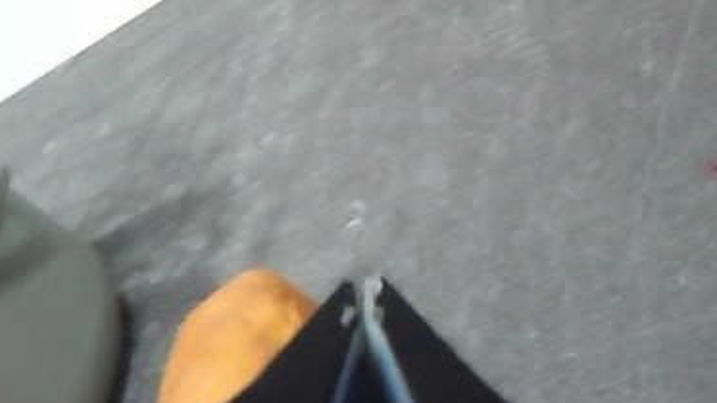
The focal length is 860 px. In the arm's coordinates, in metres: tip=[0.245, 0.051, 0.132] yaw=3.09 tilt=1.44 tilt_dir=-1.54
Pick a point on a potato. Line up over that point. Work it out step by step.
Potato: pixel (225, 357)
Where the gripper would land: below the image
Gap right in the image ≈ -0.092 m
Gap up in the image ≈ 0.094 m
Image right, in the arm's axes = (cos(yaw), sin(yaw)) = (cos(3.09), sin(3.09)) = (-0.999, 0.052)
Image up, in the arm's axes = (-sin(yaw), cos(yaw)) = (-0.052, -0.999)
Move = gap right × image right + gap up × image up = -0.092 × (-0.999, 0.052) + 0.094 × (-0.052, -0.999) = (0.087, -0.099) m
Target = tip + move = (0.245, 0.051) + (0.087, -0.099) = (0.332, -0.048) m
Distance to move = √(0.087² + (-0.099)²) = 0.132 m
Lined up before moving (within 0.02 m)? 0.132 ≥ 0.02, so no
